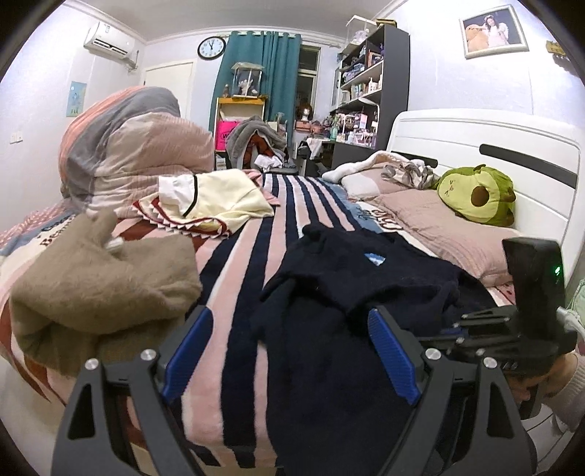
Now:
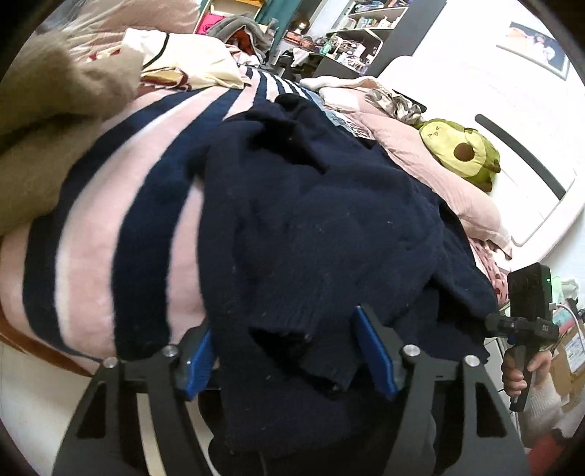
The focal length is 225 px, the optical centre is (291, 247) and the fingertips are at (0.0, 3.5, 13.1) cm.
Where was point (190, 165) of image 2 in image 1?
[253, 334]
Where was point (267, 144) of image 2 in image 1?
[301, 293]
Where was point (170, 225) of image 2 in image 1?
[251, 375]
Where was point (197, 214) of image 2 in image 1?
[265, 365]
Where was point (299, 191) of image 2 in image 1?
[329, 334]
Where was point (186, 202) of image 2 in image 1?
[257, 358]
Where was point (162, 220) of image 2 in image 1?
[245, 372]
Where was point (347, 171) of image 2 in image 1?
[363, 302]
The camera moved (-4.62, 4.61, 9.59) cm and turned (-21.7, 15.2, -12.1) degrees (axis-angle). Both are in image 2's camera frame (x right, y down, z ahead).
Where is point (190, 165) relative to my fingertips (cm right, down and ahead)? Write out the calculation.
Match in image 1: (253, 334)
Lens distortion: too large to triangulate
Depth by eye ≈ 14.6 cm
Right of the camera ≈ -7.5 cm
Down from the camera ≈ -6.1 cm
From the fingertips = (right, down, depth) - fingertips = (-7.5, -6.1, 14.6) - (0.0, 3.5, 13.1) = (-7.5, -9.6, 1.5) cm
Between the fingers? no
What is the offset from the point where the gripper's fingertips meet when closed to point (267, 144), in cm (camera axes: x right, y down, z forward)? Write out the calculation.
Match in image 1: (301, 293)
Lens distortion: too large to triangulate
Depth by eye ≈ 20.7 cm
Right of the camera ≈ -2.4 cm
Down from the camera ≈ -10.2 cm
From the fingertips = (right, down, depth) - fingertips = (-2.4, -10.2, 20.7) - (0.0, 3.5, 13.1) = (-2.4, -13.7, 7.6) cm
Between the fingers? no
